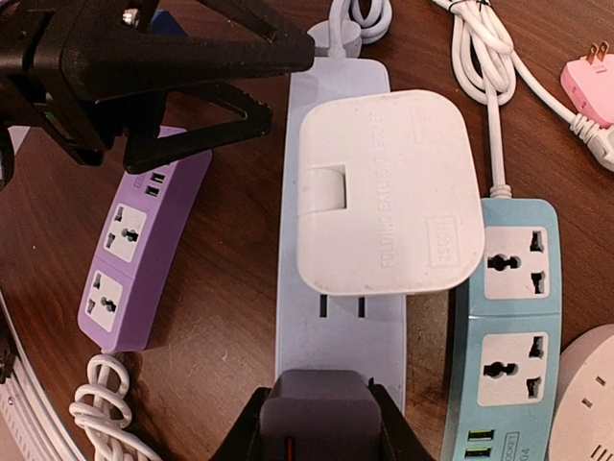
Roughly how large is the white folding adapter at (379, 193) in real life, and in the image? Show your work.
Actual span ≈ 5.3 cm
Edge pixels: (298, 197), (478, 189)
Span in the image = √((478 − 298)² + (197 − 189)²) = 180 px
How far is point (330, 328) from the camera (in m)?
0.10
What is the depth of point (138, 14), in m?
0.07
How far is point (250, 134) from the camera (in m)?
0.16
